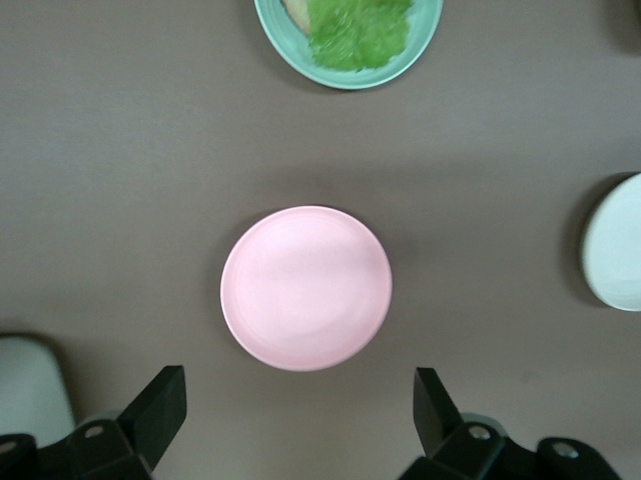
(1) What's the depth to the beige plate located at (616,243), in centimetres? No need to be exact.
Solution: I'd estimate 53 centimetres.
(2) Give the depth of the pale pink plate located at (305,288) relative to the camera. I need it in centimetres. No need to be exact.
Solution: I'd say 47 centimetres.
(3) How much distance separates the camera from point (341,391), in centimetres? No need to be exact.
Solution: 52 centimetres from the camera.
(4) Find out if point (39,28) is farther than 20 centimetres from the camera
Yes or no?
Solution: Yes
(5) Distance of point (97,234) from the lens, in centimetres? No need to be exact.
Solution: Approximately 42 centimetres.
(6) What's the camera's distance to point (530,427), in centimetres? No need to be exact.
Solution: Maybe 59 centimetres.
